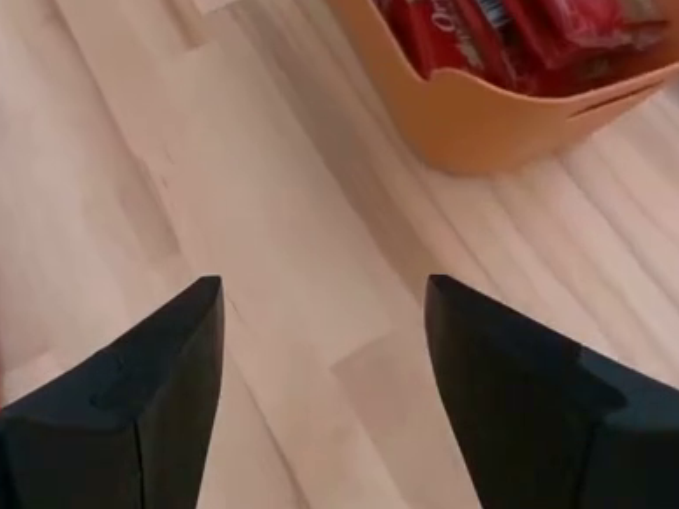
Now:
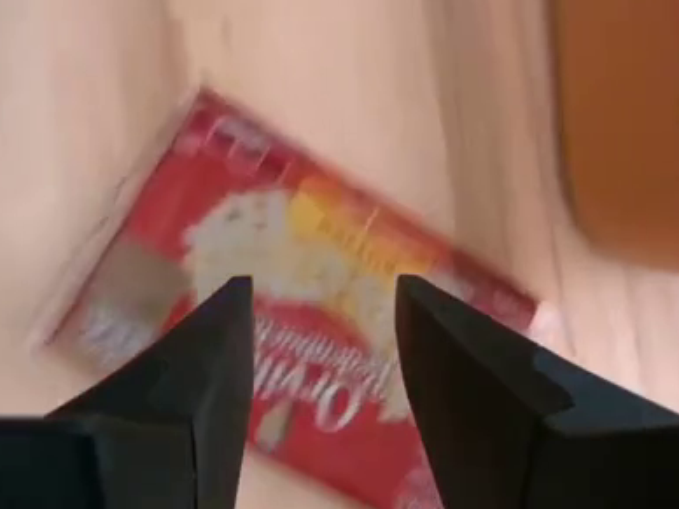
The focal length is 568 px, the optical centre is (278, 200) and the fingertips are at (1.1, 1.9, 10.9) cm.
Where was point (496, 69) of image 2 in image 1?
[339, 102]
